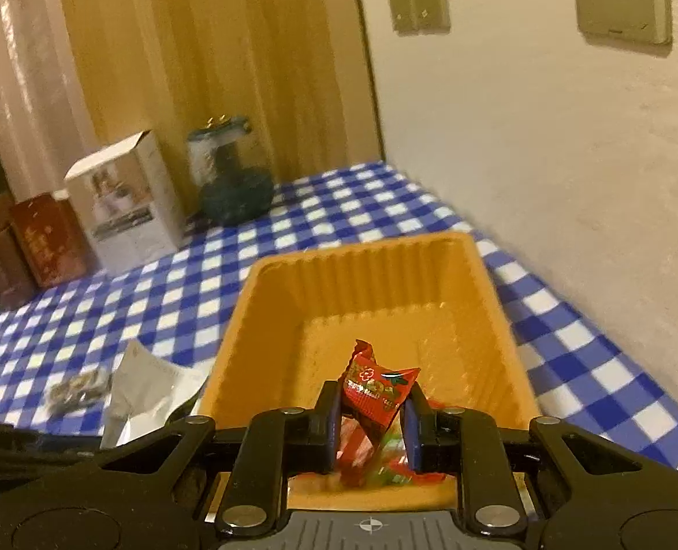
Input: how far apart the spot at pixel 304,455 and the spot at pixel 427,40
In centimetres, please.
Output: about 54.3 cm
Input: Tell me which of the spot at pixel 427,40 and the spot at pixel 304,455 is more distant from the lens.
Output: the spot at pixel 427,40
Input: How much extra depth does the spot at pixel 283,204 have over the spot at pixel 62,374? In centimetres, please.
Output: about 26.8 cm
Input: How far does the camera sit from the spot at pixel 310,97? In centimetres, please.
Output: about 72.5 cm
